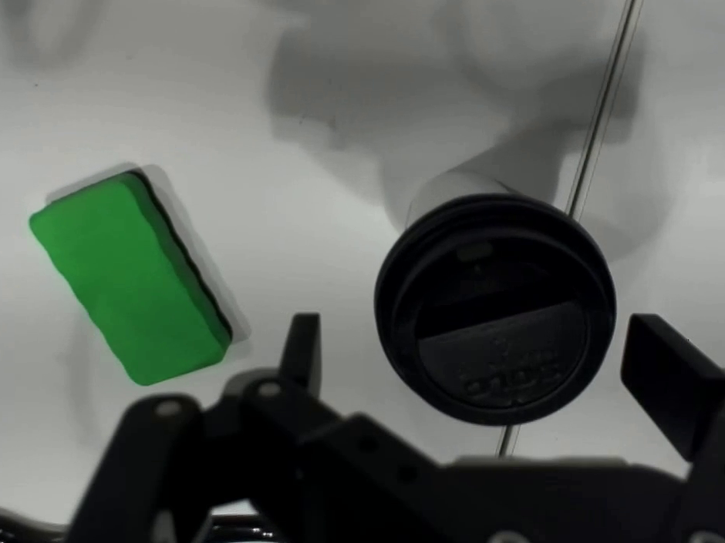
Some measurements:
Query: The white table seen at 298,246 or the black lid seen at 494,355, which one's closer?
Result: black lid
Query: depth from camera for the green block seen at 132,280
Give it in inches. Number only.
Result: 10.8
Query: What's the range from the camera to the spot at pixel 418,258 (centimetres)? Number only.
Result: 17.3
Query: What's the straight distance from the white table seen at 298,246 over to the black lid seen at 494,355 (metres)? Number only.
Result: 0.136
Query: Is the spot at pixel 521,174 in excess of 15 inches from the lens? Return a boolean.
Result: false
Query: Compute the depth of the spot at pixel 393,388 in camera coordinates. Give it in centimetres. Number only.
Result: 32.0
